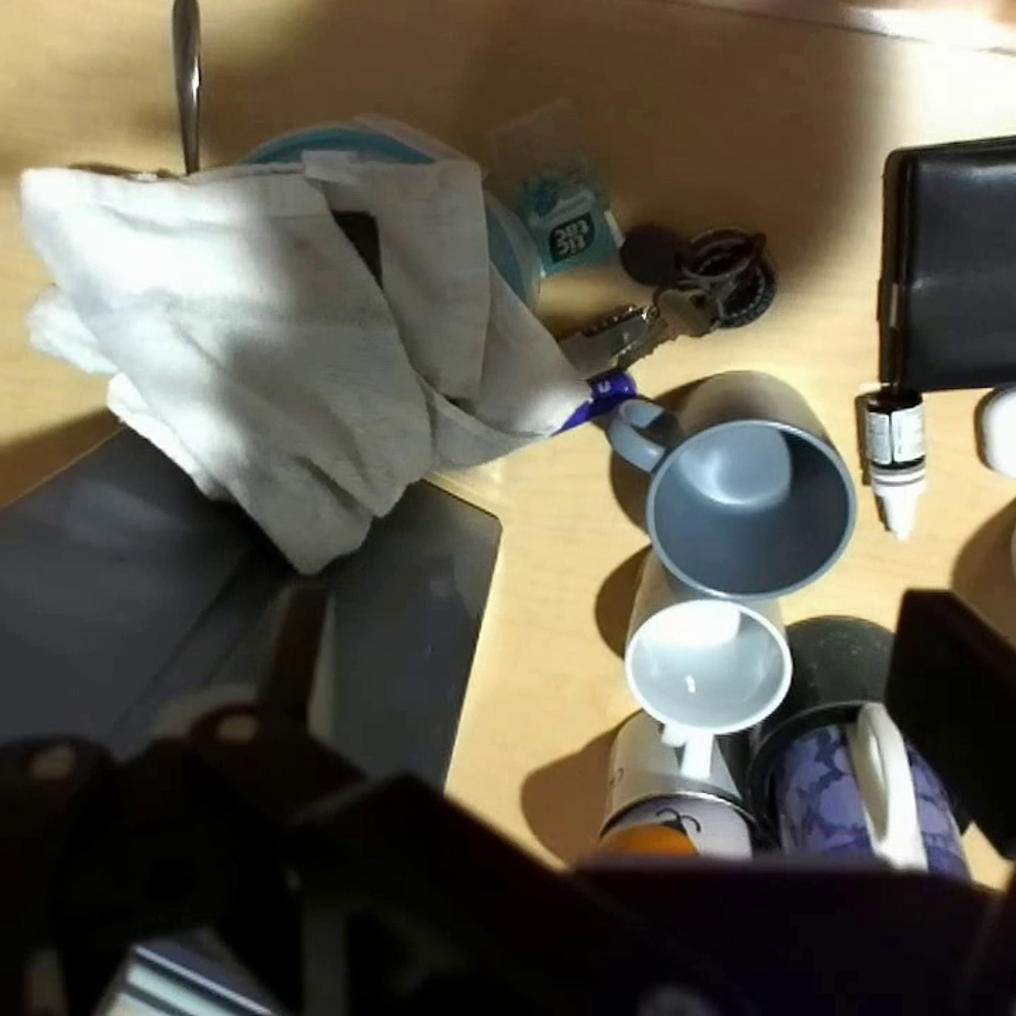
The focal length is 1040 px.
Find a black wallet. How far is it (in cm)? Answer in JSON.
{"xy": [999, 206], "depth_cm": 43.6}
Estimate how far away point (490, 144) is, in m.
0.495
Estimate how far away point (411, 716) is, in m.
0.395
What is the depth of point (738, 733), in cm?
56.0
